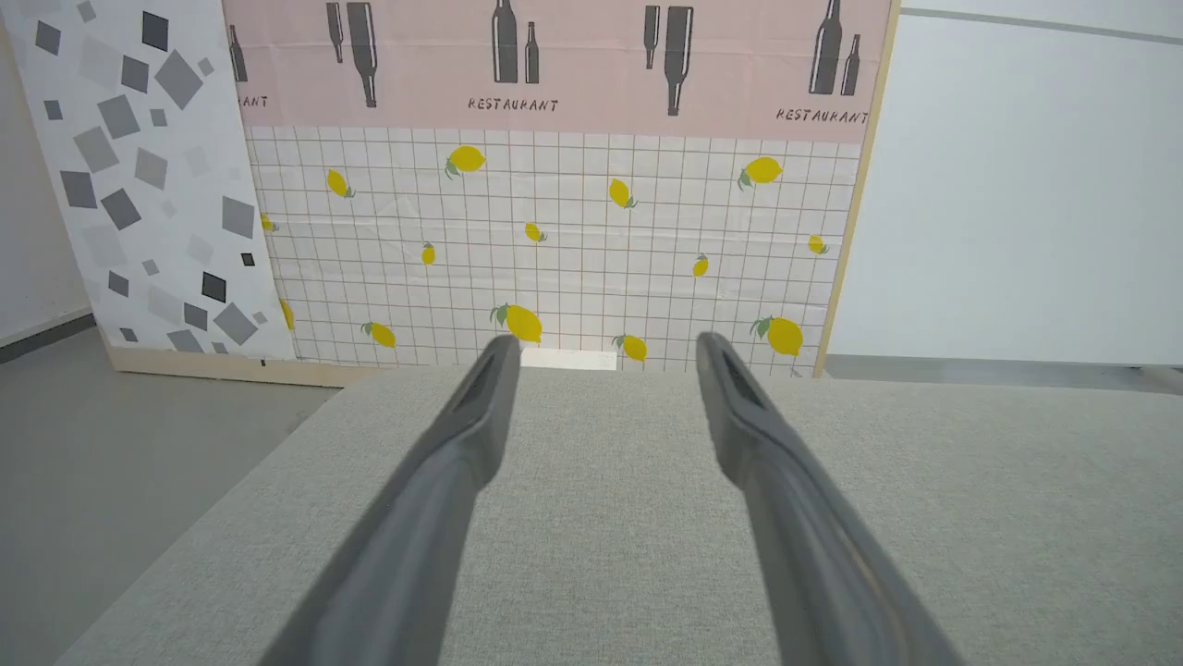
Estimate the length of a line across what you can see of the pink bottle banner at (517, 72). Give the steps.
Physical span ≈ 121.3 cm
Opposite edges: (235, 72), (879, 72)
Span in the image = 879 - 235 = 644 px
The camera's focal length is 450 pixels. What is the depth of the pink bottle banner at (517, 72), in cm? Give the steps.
Depth = focal length * physical span / span in the image = 450 * 121.3 / 644 = 84.8 cm
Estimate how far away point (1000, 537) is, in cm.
28.6
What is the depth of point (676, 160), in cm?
87.0
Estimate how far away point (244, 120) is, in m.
0.872
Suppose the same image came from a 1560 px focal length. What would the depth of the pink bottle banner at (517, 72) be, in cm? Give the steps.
Depth = focal length * physical span / span in the image = 1560 * 121.3 / 644 = 293.8 cm
